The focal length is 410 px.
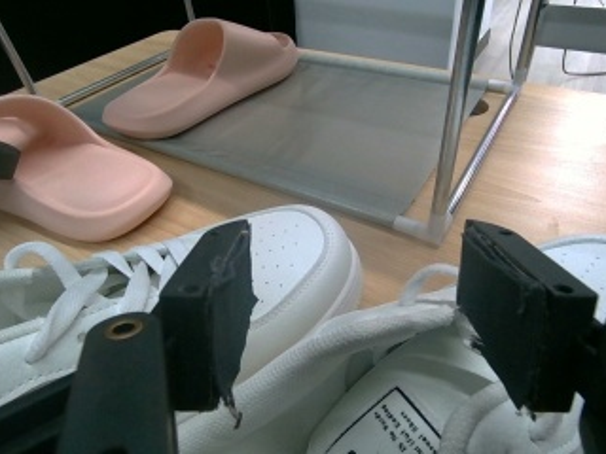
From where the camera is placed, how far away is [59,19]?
3.643 ft

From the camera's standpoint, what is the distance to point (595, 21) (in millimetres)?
1345

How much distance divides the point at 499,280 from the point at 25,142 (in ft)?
1.337

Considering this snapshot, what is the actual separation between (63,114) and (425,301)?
35.9cm

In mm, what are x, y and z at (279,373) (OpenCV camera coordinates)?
(-7, 44, 124)

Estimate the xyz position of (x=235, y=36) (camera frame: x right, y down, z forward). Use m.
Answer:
(-0.070, -0.201, 0.436)

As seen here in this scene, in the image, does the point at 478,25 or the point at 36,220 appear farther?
the point at 36,220

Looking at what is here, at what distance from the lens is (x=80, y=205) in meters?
0.310

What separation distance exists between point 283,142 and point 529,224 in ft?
0.742

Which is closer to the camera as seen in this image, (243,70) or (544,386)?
(544,386)

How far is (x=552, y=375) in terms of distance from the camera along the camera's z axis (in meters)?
0.070

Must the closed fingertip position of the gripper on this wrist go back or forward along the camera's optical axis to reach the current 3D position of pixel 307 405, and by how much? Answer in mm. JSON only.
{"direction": "forward", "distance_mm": 42}

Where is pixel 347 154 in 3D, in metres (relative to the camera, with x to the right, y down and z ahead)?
(0.041, -0.066, 0.374)

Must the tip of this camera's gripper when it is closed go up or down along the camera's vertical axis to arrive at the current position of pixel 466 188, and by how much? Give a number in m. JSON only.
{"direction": "up", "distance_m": 0.037}

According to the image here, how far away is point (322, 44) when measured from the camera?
1.883 m

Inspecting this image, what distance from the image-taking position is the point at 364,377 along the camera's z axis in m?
0.165

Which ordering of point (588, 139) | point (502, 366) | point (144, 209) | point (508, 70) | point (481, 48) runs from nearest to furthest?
point (502, 366) < point (144, 209) < point (588, 139) < point (508, 70) < point (481, 48)

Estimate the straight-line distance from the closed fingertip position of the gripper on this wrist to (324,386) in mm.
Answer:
71

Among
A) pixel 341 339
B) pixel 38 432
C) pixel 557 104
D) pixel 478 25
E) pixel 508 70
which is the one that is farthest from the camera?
pixel 508 70

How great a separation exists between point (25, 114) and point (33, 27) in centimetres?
92.3

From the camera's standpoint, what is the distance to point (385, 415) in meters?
0.142

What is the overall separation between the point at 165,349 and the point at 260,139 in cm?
35.5

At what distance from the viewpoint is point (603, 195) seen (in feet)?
0.996

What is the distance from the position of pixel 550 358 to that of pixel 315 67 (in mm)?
512

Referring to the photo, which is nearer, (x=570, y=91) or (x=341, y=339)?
(x=341, y=339)

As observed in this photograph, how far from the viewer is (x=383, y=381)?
0.154m

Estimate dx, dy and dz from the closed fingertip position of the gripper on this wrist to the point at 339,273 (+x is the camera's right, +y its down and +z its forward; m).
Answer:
(0.006, 0.018, 0.104)
